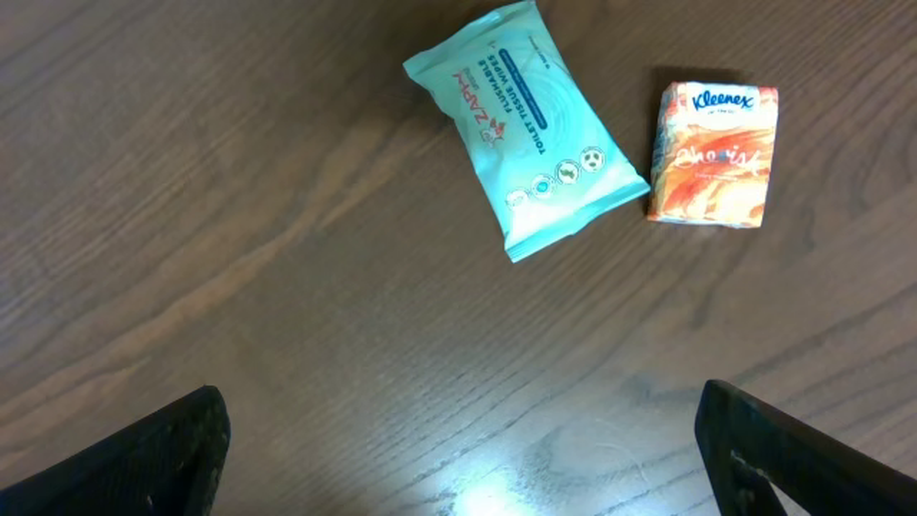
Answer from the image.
The Euclidean distance from the gripper fingertips to the teal wipes pack at pixel [555, 172] is 184 millimeters.
The Euclidean distance from the gripper fingertips to the packet at pixel [718, 116] is 226 millimeters.
